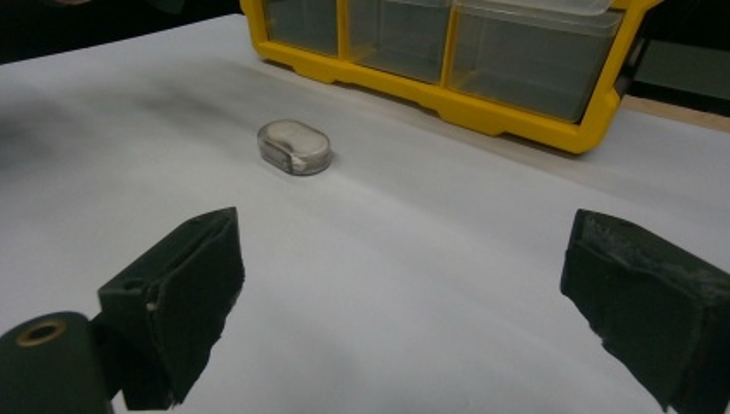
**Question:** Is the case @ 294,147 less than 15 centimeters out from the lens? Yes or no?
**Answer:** No

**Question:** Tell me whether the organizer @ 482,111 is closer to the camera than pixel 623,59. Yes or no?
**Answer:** No

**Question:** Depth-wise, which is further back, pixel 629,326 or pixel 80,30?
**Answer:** Pixel 80,30

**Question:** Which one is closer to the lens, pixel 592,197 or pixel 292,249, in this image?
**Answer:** Pixel 292,249

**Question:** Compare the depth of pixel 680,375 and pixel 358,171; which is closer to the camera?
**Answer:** Pixel 680,375

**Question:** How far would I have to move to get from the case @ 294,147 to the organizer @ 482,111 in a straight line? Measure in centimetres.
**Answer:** Approx. 16.2 centimeters

